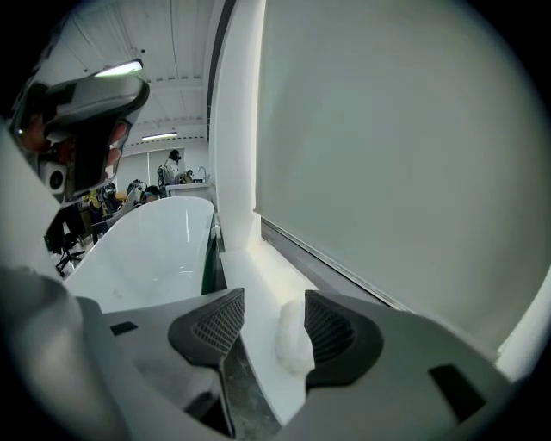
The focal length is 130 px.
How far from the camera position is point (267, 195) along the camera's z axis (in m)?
0.489

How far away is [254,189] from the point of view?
0.593m

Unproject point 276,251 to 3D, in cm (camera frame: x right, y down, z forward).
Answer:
(0.4, 12.9, 60.4)

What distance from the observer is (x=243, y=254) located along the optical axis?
23.00 inches

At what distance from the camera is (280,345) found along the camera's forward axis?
0.227m

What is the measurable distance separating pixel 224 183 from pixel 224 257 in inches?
12.87

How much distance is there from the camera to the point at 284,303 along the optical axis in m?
0.341

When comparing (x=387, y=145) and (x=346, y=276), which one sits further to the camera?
(x=346, y=276)

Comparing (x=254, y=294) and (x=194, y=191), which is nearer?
(x=254, y=294)

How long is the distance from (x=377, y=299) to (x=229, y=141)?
75.1cm

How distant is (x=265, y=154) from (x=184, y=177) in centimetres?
119.8

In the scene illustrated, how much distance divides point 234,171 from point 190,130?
4394 millimetres

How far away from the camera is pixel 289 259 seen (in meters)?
0.526

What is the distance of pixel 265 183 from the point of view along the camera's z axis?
1.606 feet

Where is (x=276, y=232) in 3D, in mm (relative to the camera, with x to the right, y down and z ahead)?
(5, 47, 709)

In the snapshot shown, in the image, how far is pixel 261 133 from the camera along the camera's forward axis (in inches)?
18.09

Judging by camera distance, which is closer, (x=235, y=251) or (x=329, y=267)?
(x=329, y=267)

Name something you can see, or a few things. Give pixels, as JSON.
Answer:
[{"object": "ledge", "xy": [246, 292]}]
